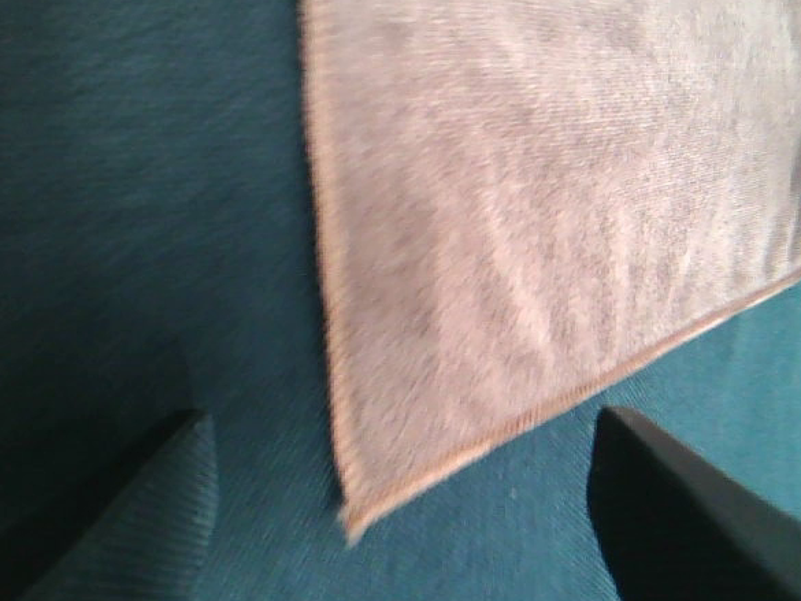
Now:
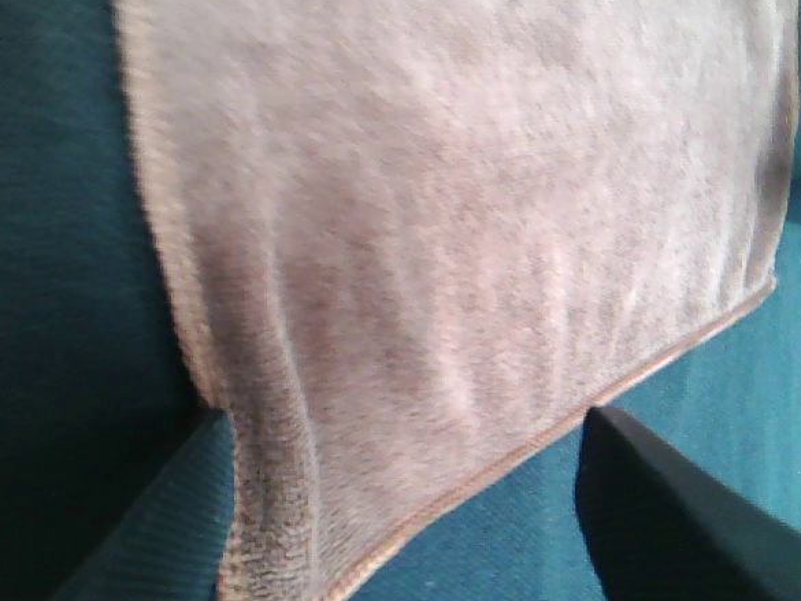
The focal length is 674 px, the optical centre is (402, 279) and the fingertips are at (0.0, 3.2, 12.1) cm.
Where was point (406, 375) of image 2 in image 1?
[496, 308]
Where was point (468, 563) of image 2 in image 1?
[544, 483]
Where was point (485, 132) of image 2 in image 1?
[565, 103]
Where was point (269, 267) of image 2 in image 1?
[398, 206]
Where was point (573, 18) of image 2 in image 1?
[637, 7]
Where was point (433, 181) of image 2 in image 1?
[523, 144]
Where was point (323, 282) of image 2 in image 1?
[439, 223]
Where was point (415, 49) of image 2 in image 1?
[511, 31]
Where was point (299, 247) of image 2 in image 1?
[421, 192]
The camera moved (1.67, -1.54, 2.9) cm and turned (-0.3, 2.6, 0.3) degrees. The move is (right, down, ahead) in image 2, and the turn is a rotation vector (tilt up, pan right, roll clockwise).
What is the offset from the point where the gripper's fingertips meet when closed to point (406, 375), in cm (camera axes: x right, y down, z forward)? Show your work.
Same point in image 1: (496, 308)
Lens distortion: small
Without the rotation = (496, 308) rotated by (0.3, -2.6, -0.3) degrees = (465, 304)
Shift in y = 304 - 375 = -71 px
Pixels from centre = 304 - 279 = 25 px
Depth = (focal length * move down - pixels from centre * move ahead) / shift = (674 * (-1.54) - 25 * 2.9) / (-71) = (-1037.96 - 72.5) / (-71) = -1110.46 / (-71) = 15.6 cm
Right of the camera = (x - centre x) * depth / focal length = (406 - 402) * 15.6 / 674 = 0.1 cm
Down from the camera = (y - centre y) * depth / focal length = (375 - 279) * 15.6 / 674 = 2.2 cm
From the fingertips = (right, down, depth) - fingertips = (0.1, 2.2, 15.6) - (0.0, 3.2, 12.1) = (0.1, -1.0, 3.5) cm
Between the fingers? no
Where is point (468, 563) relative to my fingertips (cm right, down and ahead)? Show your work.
Same point in image 1: (544, 483)
Lens distortion: small
Without the rotation = (544, 483) rotated by (0.3, -2.6, -0.3) degrees = (513, 477)
Shift in y = 477 - 563 = -86 px
Pixels from centre = 477 - 279 = 198 px
Depth = (focal length * move down - pixels from centre * move ahead) / shift = (674 * (-1.54) - 198 * 2.9) / (-86) = (-1037.96 - 574.2) / (-86) = -1612.16 / (-86) = 18.7 cm
Right of the camera = (x - centre x) * depth / focal length = (468 - 402) * 18.7 / 674 = 1.8 cm
Down from the camera = (y - centre y) * depth / focal length = (563 - 279) * 18.7 / 674 = 7.9 cm
From the fingertips = (right, down, depth) - fingertips = (1.8, 7.9, 18.7) - (0.0, 3.2, 12.1) = (1.8, 4.7, 6.6) cm
Between the fingers? no
